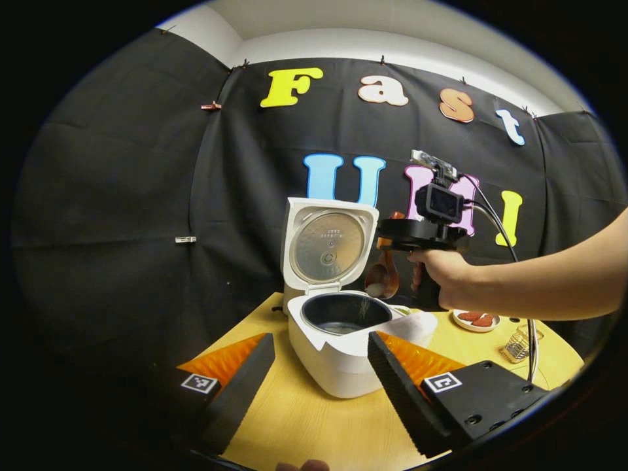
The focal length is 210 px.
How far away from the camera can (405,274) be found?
804 mm

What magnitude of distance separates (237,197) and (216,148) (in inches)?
12.34

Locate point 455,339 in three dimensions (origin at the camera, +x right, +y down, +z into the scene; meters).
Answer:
(0.438, 0.364, 0.459)

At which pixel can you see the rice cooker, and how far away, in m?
(337, 340), 0.282 m

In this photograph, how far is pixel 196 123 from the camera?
0.739m

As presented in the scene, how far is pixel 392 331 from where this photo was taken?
30.1 centimetres

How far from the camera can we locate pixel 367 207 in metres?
0.507

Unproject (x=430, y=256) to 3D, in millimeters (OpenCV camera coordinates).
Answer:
(156, 32, 249)

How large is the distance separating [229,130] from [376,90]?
744 mm

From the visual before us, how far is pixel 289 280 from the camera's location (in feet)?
1.611

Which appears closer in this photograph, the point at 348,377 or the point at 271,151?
the point at 348,377

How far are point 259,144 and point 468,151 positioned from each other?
975mm

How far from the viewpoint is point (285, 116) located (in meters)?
0.821

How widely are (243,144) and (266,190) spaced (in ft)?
0.911

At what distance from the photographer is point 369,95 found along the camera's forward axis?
762 mm

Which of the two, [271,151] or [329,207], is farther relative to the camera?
[271,151]

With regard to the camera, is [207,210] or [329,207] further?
[207,210]

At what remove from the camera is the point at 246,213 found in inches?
34.86
